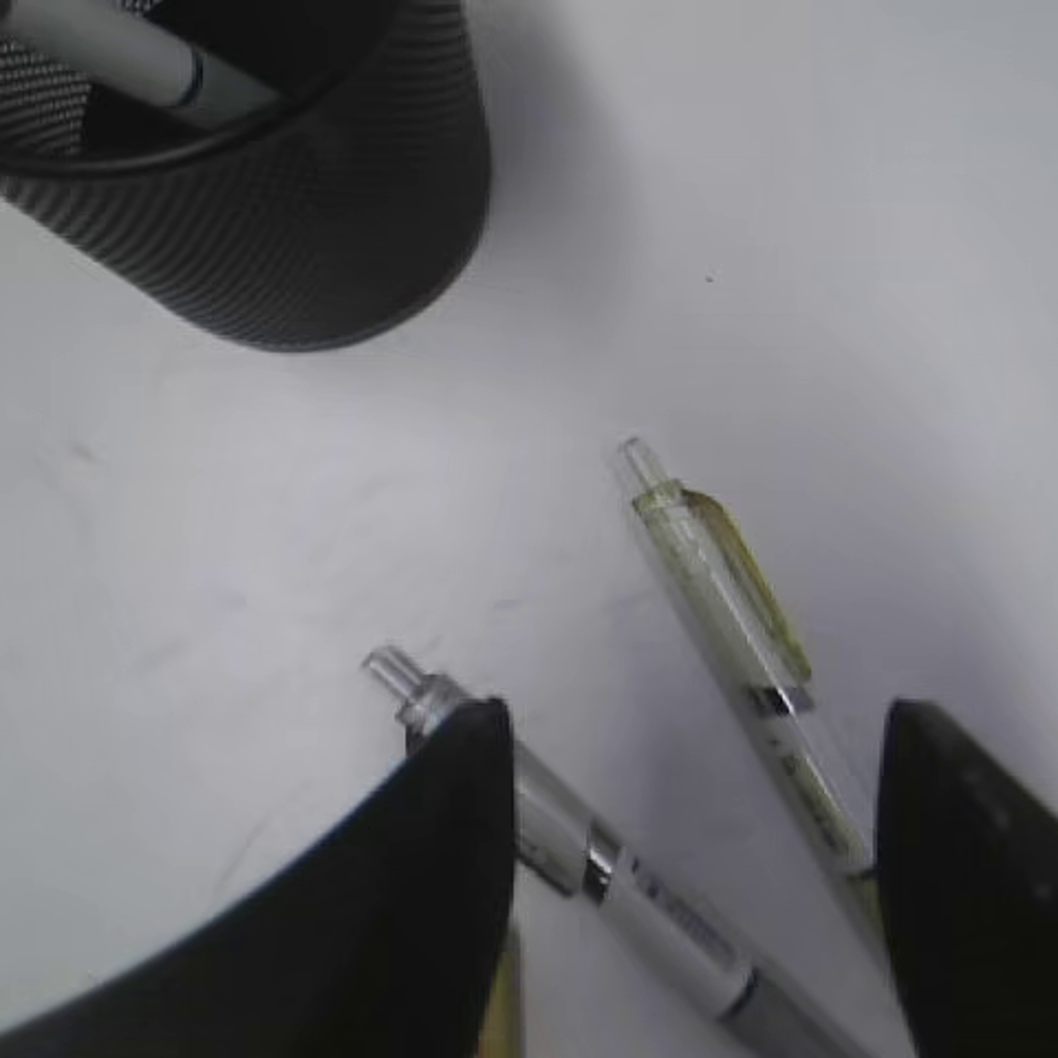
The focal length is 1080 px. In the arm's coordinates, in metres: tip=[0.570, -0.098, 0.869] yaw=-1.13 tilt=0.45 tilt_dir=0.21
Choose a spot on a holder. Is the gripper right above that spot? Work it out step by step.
Holder: at (296, 221)
Going straight down, the gripper lands at: (631, 680)
Offset right in the image ~ -0.052 m
Offset up in the image ~ 0.071 m
Image right, in the arm's axes = (cos(yaw), sin(yaw)) = (cos(-1.13), sin(-1.13)) = (0.427, -0.904)
Image up, in the arm's axes = (-sin(yaw), cos(yaw)) = (0.904, 0.427)
Move = offset right * image right + offset up * image up = -0.052 * (0.427, -0.904) + 0.071 * (0.904, 0.427) = (0.042, 0.077) m
Goal = tip + move = (0.570, -0.098) + (0.042, 0.077) = (0.612, -0.021) m
Distance to move = sqrt(0.042**2 + 0.077**2) = 0.088 m
Lined up (within 0.02 m)? 0.088 >= 0.02, so no
